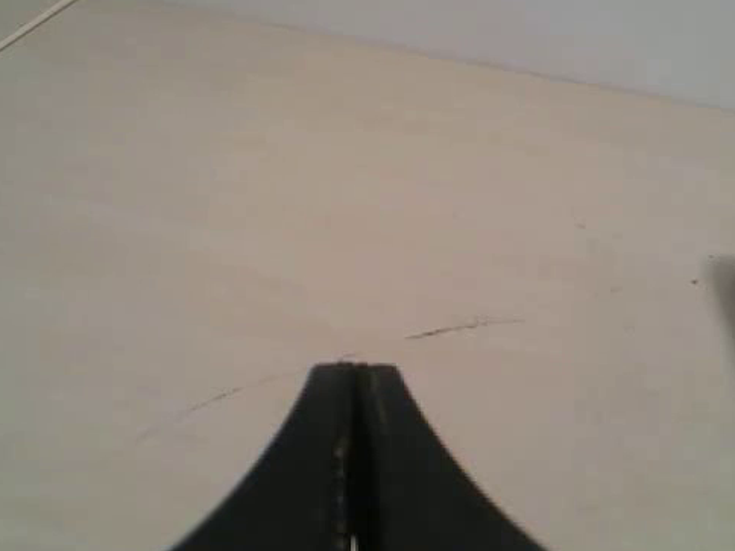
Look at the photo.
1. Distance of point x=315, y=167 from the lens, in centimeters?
50.5 centimeters.
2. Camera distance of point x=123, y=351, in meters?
Its depth is about 0.358 meters.
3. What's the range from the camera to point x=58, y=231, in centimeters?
Roughly 42.0 centimeters from the viewpoint.
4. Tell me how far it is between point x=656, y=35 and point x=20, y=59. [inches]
~20.5 inches
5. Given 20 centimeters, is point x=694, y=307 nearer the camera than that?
No.
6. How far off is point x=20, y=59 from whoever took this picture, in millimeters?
Maybe 574 millimeters.
